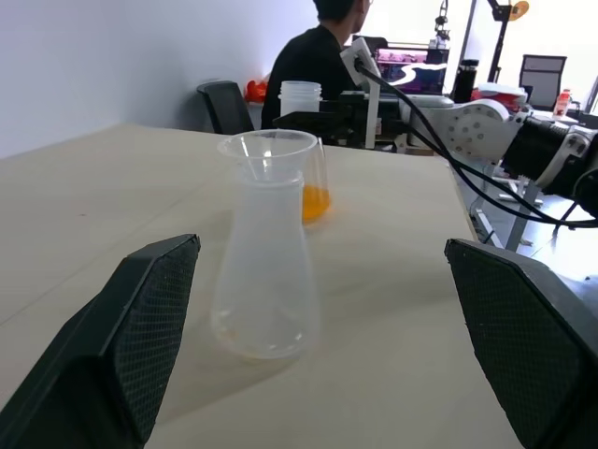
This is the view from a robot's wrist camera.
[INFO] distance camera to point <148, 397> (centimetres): 6.8
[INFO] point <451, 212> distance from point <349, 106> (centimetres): 24.4
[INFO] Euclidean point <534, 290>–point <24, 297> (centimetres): 36.2
